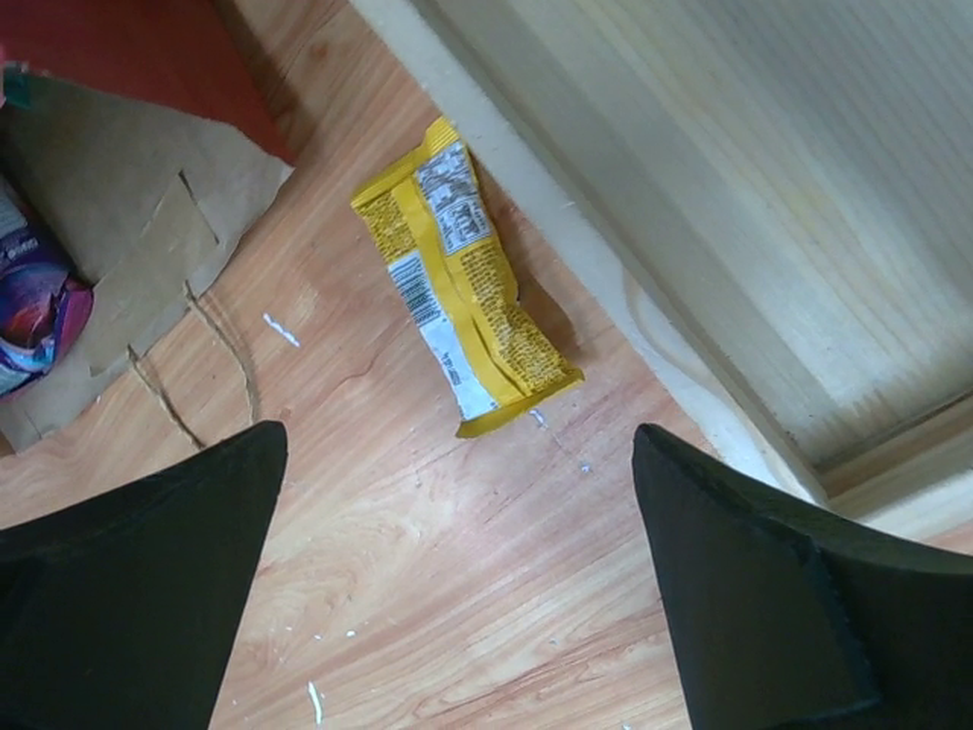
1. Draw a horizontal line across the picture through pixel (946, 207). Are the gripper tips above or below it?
below
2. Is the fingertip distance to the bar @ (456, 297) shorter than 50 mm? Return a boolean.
false
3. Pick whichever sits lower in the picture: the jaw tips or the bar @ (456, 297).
the jaw tips
